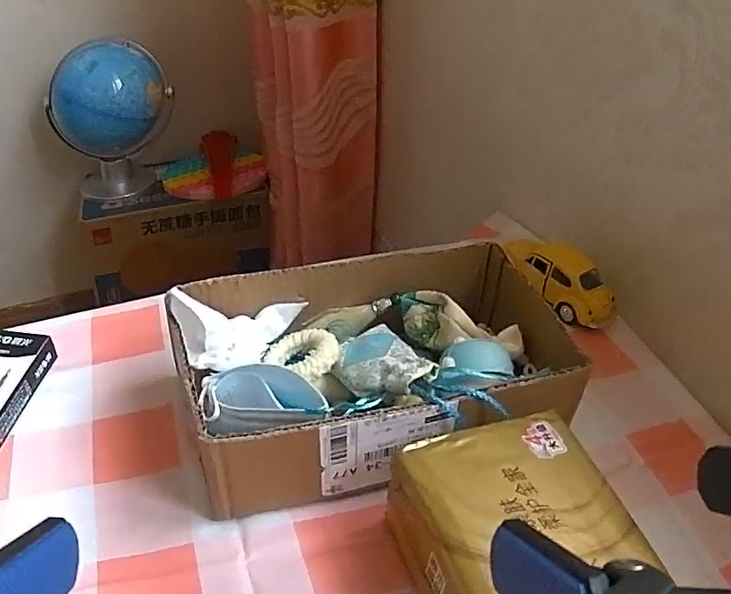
What's the z-distance of the spot at pixel (437, 256) from the camera? Answer: about 44.4 centimetres
What's the camera's distance to the spot at pixel (336, 442)? Answer: about 31.7 centimetres
Find out if the spot at pixel (61, 283) is farther than 200 centimetres from the camera
Yes or no? Answer: no
